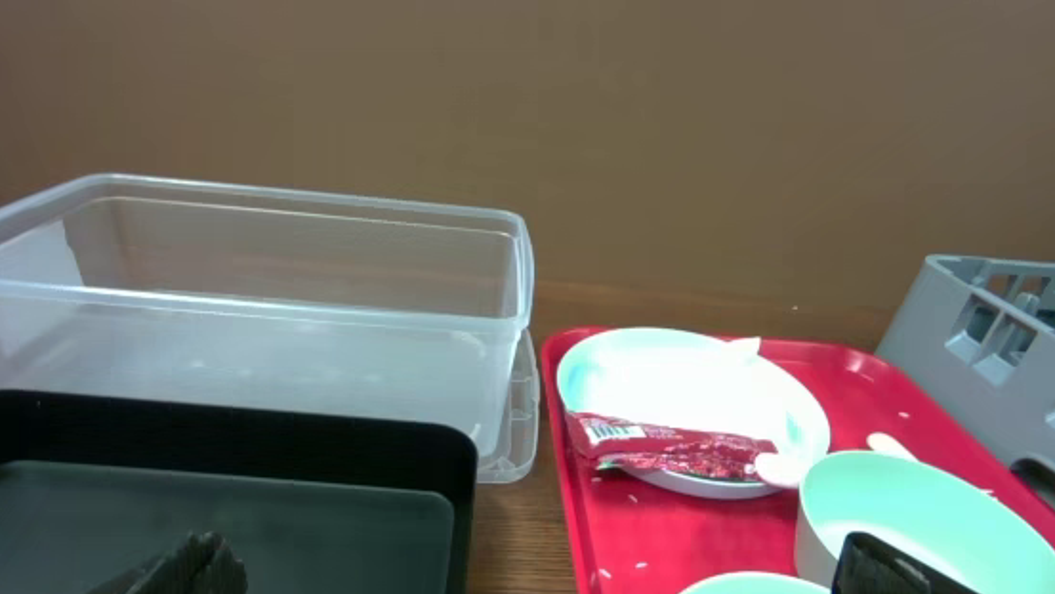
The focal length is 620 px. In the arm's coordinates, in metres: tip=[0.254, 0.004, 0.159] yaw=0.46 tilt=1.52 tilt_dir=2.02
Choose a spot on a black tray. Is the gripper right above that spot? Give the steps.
Black tray: pixel (178, 516)
Going straight down, the gripper lands: below the picture
Offset right in the picture ≈ -0.162 m
Offset up in the picture ≈ 0.160 m
Picture right, in the arm's axes = (cos(yaw), sin(yaw)) = (cos(0.46), sin(0.46)) = (0.896, 0.444)
Picture up, in the arm's axes = (-sin(yaw), cos(yaw)) = (-0.444, 0.896)
Move = offset right × picture right + offset up × picture up = -0.162 × (0.896, 0.444) + 0.160 × (-0.444, 0.896) = (-0.216, 0.071) m
Goal = tip + move = (0.254, 0.004) + (-0.216, 0.071) = (0.038, 0.075) m
Length of the move = √((-0.216)² + 0.071²) = 0.227 m
Lined up (within 0.02 m)? 0.227 ≥ 0.02, so no
